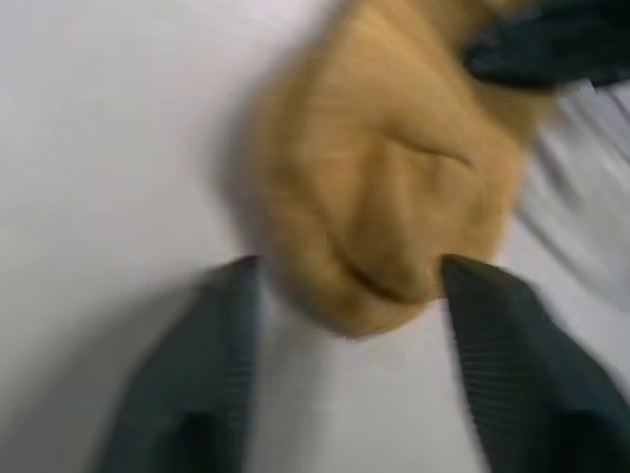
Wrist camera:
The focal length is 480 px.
the spot at pixel x=268, y=310 depth value = 10.4 cm
camera range to the spot at pixel x=255, y=244 = 10.7 cm
range the spot at pixel x=255, y=244 to the spot at pixel x=583, y=109 = 19.6 cm
estimated depth of the spot at pixel x=182, y=143 = 10.8 cm
the spot at pixel x=583, y=109 z distance from camera = 22.8 cm
camera depth of the spot at pixel x=261, y=157 = 11.3 cm
the spot at pixel x=350, y=346 depth estimate = 11.1 cm
